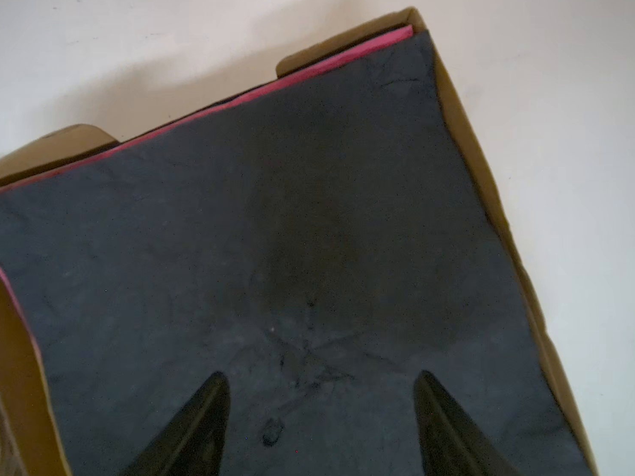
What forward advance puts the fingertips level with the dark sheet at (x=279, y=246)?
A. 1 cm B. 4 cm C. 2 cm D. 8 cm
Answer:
B
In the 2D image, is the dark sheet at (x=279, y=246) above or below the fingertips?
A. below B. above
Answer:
B
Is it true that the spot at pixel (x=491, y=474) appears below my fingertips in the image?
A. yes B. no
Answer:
A
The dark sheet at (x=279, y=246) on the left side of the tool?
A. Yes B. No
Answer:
A
